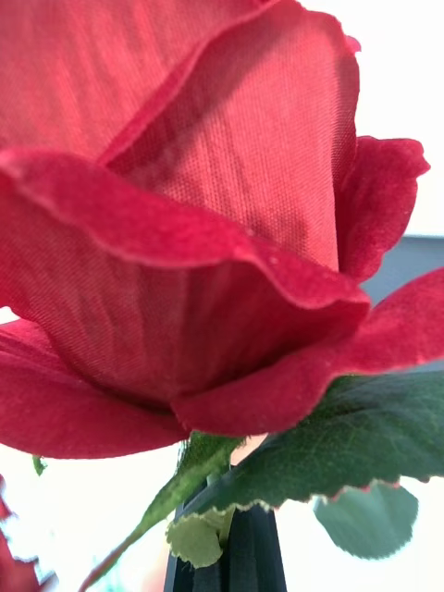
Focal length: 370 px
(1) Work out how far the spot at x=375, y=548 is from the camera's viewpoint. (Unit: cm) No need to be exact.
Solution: approx. 33 cm
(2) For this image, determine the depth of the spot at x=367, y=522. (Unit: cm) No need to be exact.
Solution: approx. 34 cm
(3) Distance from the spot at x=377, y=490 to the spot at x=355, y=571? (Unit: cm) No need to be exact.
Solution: approx. 7 cm
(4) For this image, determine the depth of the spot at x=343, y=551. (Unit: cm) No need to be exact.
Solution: approx. 34 cm
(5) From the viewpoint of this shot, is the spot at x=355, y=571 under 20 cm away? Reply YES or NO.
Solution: NO
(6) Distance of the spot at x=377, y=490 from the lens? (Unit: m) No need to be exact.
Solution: approx. 0.36 m
